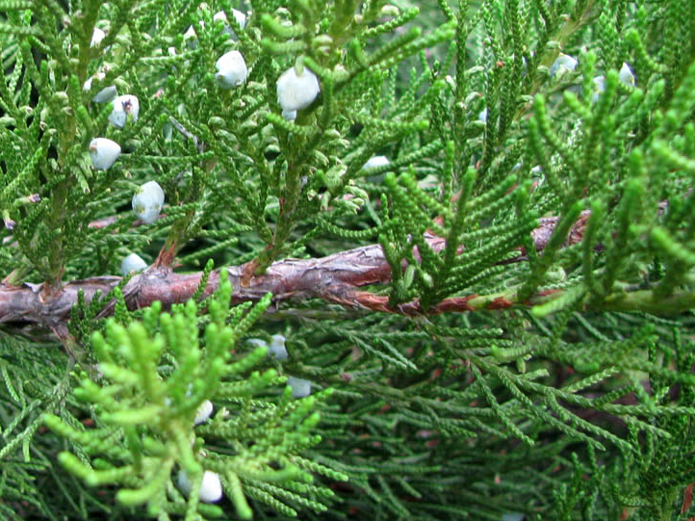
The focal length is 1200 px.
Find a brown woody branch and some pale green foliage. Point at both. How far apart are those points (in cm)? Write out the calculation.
Brown woody branch: at (182, 287), depth ≈ 21.3 cm
Pale green foliage: at (167, 432), depth ≈ 16.1 cm
Difference across the image ≈ 1.3 cm
Depth difference = 21.3 - 16.1 = 5.2 cm
Total distance = sqrt(difference across the image^2 + depth difference^2) = sqrt(1.3^2 + 5.2^2) = 5.4 cm
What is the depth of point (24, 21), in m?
0.183
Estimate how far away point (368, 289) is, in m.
0.208
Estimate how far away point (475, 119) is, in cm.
21.4
